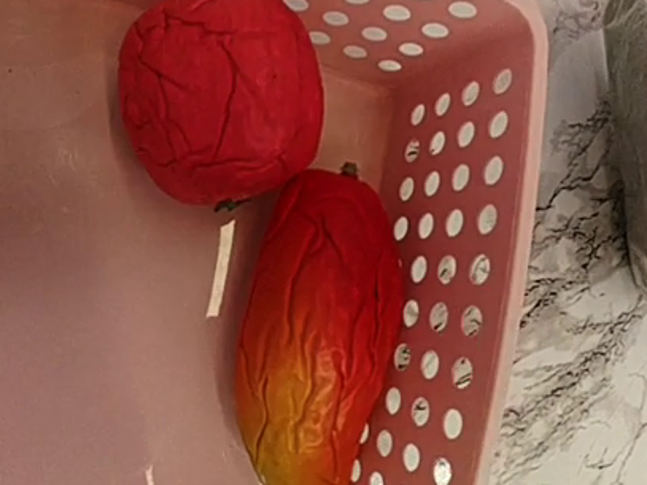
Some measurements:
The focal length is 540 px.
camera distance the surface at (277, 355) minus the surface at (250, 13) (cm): 2.1
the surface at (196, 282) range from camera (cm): 18.6
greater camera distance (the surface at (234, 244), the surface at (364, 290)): surface at (234, 244)
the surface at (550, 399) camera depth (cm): 24.9
